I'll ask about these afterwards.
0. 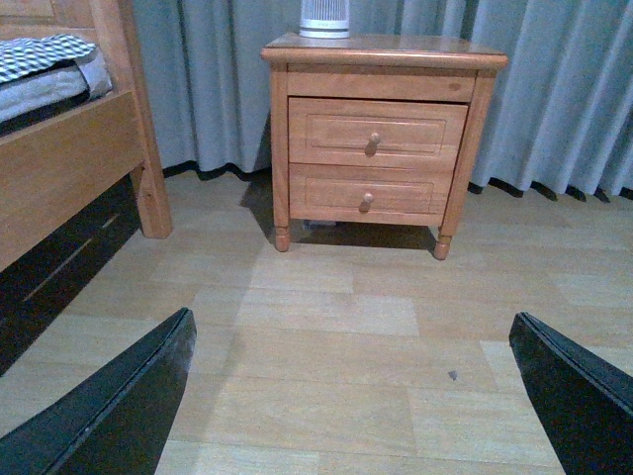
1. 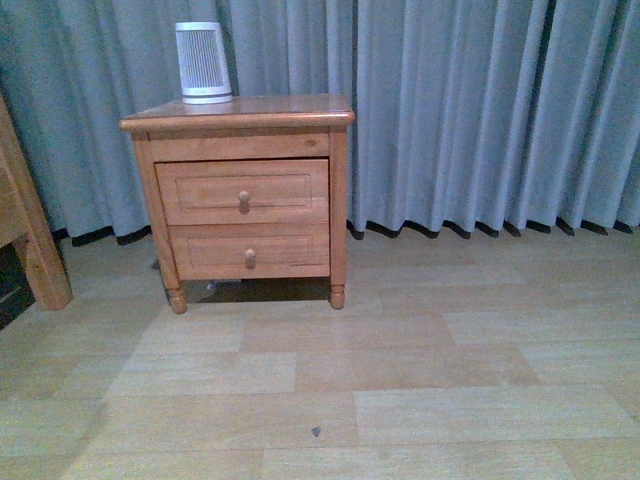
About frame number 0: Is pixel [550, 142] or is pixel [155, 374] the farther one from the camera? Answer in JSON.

{"result": "pixel [550, 142]"}

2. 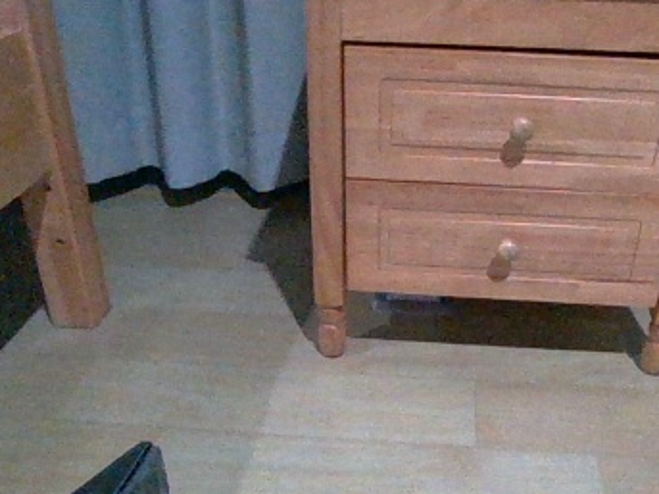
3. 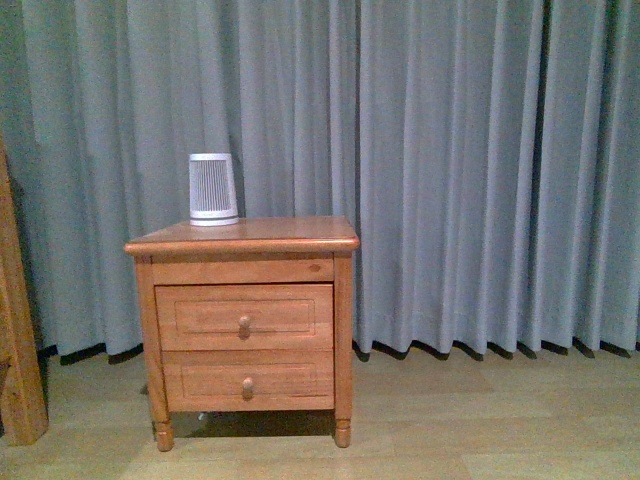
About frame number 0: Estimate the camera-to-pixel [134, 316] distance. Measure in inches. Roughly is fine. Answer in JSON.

{"result_in": 32}

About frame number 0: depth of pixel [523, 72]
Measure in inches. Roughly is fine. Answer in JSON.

{"result_in": 43}

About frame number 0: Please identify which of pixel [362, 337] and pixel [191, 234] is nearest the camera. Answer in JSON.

{"result": "pixel [362, 337]"}

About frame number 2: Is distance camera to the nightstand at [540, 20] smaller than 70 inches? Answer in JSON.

{"result": true}

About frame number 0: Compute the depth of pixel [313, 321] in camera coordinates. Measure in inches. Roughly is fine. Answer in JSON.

{"result_in": 32}

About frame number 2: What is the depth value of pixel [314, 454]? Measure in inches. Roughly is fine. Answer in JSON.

{"result_in": 32}

